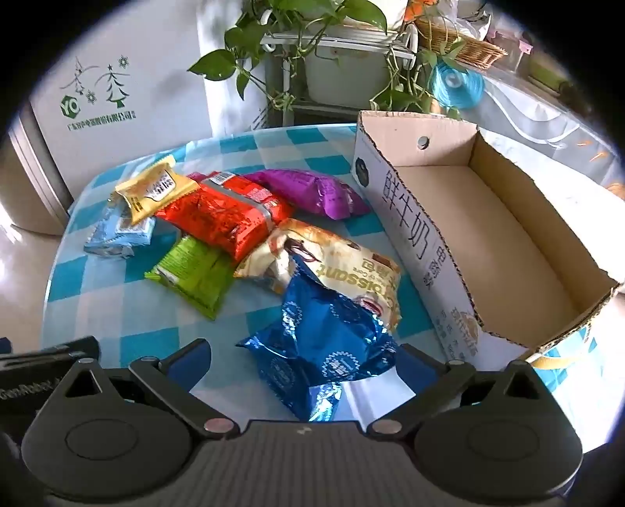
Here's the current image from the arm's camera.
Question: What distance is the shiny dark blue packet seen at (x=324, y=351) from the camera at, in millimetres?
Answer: Roughly 149 mm from the viewpoint.

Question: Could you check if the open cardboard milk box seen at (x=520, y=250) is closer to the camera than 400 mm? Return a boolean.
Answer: True

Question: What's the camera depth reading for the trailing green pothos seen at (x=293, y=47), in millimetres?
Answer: That's 323 mm.

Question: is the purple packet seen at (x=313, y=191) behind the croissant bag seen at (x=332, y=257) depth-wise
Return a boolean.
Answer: True

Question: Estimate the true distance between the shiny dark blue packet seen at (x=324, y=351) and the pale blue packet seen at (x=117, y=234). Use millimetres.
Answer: About 202 mm.

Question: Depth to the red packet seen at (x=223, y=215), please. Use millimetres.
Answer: The camera is 216 mm from the red packet seen at (x=223, y=215).

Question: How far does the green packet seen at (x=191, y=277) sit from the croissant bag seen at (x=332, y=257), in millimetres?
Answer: The distance is about 112 mm.

